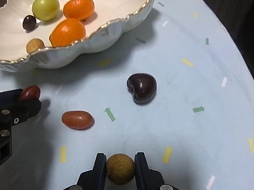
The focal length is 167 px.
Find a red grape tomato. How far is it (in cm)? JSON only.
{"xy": [77, 120], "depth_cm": 15.3}
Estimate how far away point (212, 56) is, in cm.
18.1
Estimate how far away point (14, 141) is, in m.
0.16
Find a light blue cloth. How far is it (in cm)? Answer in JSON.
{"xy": [211, 139], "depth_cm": 14.3}
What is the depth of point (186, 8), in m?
0.23
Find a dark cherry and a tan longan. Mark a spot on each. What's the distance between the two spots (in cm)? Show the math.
Dark cherry: pixel (142, 88), depth ≈ 15.3 cm
Tan longan: pixel (120, 169), depth ≈ 10.5 cm
Offset across the image ≈ 6.3 cm
Depth offset = 15.3 − 10.5 = 4.8 cm
Distance = √(offset across the image² + depth offset²) = √(6.3² + 4.8²) = 7.9 cm
